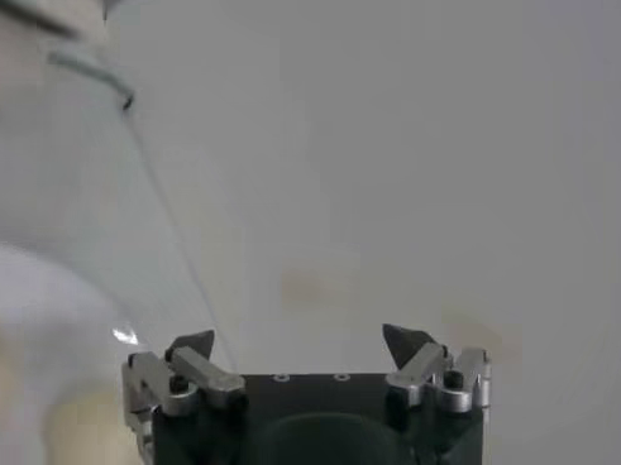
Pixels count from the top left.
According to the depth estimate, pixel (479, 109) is 0.520m from the camera.
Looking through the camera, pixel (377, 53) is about 0.548m away.
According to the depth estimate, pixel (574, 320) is 0.499m from the camera.
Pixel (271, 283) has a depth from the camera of 0.586m.
